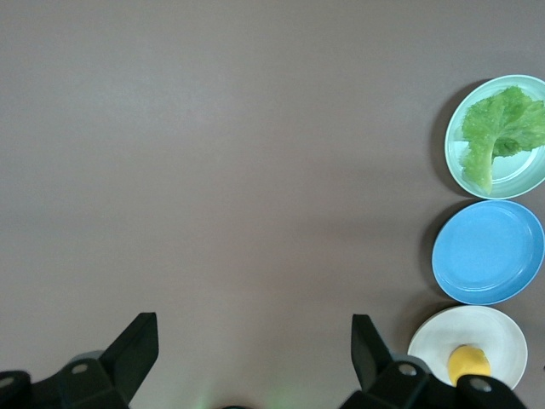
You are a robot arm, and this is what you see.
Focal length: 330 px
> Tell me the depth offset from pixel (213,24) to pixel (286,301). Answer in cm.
~11.0 cm
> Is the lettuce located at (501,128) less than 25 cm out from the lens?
no
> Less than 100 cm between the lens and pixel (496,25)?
yes
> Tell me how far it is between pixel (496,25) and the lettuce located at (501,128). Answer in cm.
~15.9 cm
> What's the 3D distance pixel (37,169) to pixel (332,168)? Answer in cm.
~50.8 cm
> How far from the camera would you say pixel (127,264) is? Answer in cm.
~60.5 cm
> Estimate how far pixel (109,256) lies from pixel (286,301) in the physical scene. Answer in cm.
~33.7 cm
